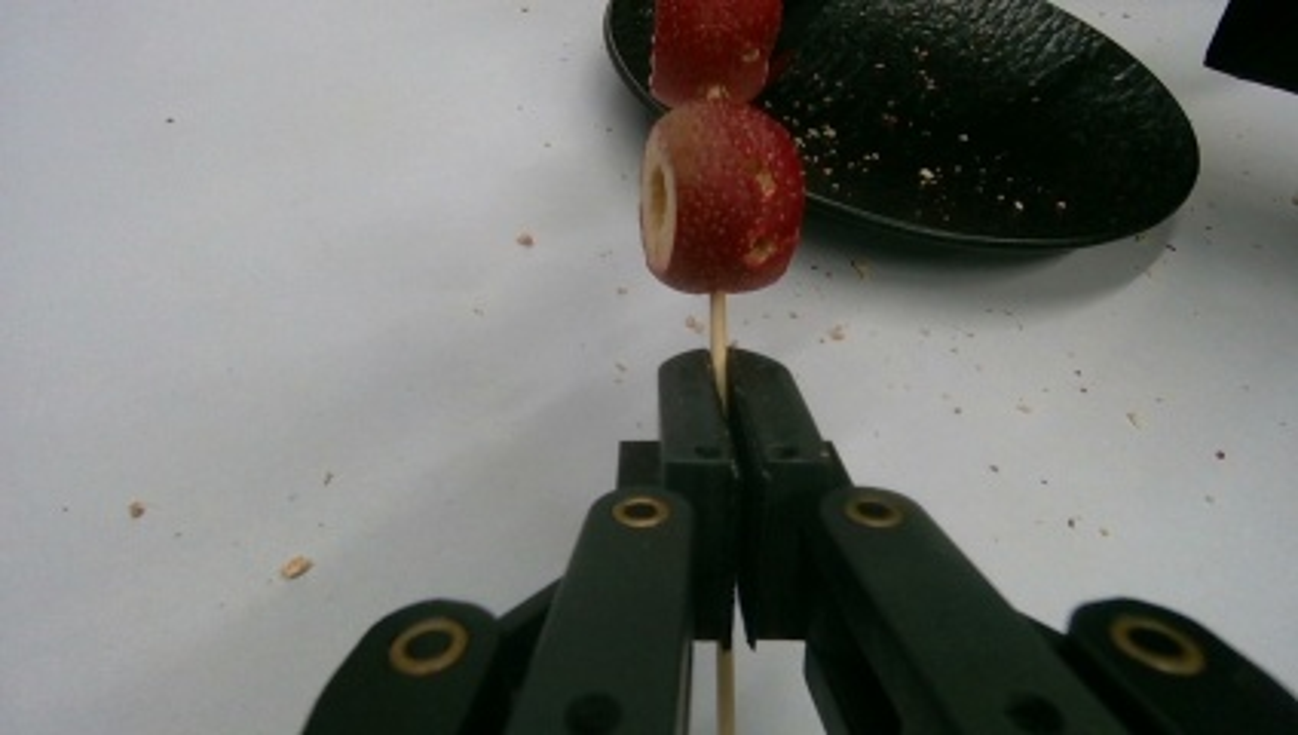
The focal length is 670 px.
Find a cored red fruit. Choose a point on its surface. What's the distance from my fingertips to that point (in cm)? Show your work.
Where the fingertips would meet: pixel (706, 411), depth ≈ 11.4 cm
Cored red fruit: pixel (724, 194), depth ≈ 8.1 cm
Ahead = object depth - fingertip depth = 8.1 - 11.4 = -3.3 cm
Right of the fingertips ≈ -0.1 cm
Down from the fingertips ≈ -2.9 cm
Distance = √(ahead² + right² + down²) = √((-3.3)² + (-0.1)² + (-2.9)²) = 4.4 cm
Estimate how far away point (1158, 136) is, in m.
0.228
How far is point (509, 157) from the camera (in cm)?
21.2
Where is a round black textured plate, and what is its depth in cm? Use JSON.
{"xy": [993, 133], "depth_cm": 23.8}
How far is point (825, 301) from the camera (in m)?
0.186
